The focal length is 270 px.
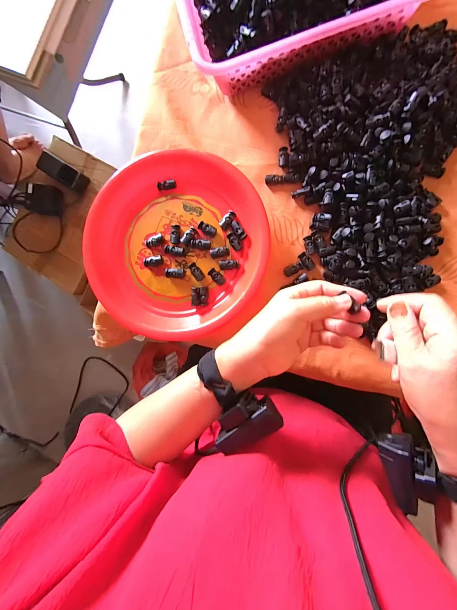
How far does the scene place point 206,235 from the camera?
37.9cm

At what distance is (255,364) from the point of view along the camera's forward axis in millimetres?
266

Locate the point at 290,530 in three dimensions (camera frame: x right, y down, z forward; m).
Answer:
(0.049, 0.178, 0.210)

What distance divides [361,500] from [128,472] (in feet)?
0.766

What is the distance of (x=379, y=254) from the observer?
34.9cm

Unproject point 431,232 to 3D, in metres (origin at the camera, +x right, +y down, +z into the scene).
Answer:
(0.267, -0.095, 0.349)

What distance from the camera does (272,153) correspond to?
1.285 ft

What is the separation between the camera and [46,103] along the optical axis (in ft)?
1.729

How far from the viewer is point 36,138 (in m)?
1.019

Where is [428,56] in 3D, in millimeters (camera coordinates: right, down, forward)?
(263, -327, 352)

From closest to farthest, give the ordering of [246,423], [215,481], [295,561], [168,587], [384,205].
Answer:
[168,587] < [295,561] < [215,481] < [246,423] < [384,205]

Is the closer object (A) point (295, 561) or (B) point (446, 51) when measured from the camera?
(A) point (295, 561)

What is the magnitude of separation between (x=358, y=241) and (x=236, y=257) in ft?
0.541

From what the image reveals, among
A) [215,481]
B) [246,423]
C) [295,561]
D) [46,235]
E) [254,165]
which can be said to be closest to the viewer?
[295,561]

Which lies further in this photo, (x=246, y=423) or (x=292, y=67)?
(x=292, y=67)

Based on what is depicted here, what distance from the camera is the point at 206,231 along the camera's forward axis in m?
0.377

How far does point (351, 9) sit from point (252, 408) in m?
0.481

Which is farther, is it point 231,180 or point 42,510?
point 231,180

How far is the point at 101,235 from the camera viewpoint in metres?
0.389

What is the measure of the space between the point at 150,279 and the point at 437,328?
343 millimetres

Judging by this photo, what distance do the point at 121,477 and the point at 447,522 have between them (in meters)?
0.322

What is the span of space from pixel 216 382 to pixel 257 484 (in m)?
0.097

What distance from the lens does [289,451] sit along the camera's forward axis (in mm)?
308
